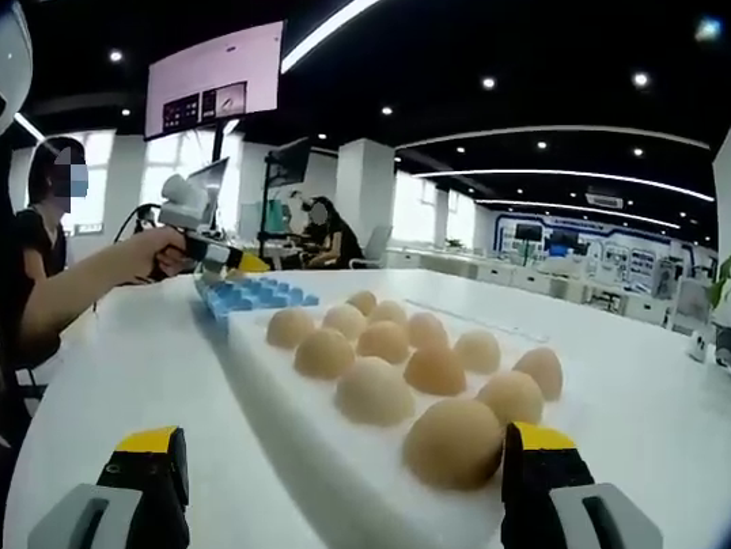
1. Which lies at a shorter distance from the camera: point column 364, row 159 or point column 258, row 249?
point column 258, row 249
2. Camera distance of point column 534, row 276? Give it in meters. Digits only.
2.32
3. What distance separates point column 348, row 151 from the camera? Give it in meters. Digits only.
4.50
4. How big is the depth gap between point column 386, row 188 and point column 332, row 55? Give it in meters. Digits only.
2.30
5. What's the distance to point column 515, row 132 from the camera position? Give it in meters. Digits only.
3.56
